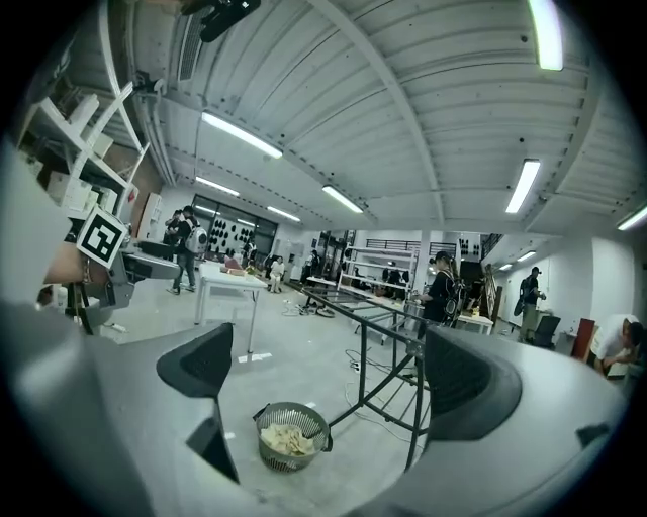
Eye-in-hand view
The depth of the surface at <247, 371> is 1.09 metres.
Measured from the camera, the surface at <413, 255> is 3.16 metres away.
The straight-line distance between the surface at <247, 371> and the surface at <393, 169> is 3.24 metres.
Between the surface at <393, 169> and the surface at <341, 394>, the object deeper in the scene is the surface at <393, 169>.
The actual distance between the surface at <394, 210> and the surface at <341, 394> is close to 3.81 metres.
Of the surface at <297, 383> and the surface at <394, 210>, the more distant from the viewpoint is the surface at <394, 210>.
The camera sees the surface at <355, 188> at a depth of 3.06 metres.
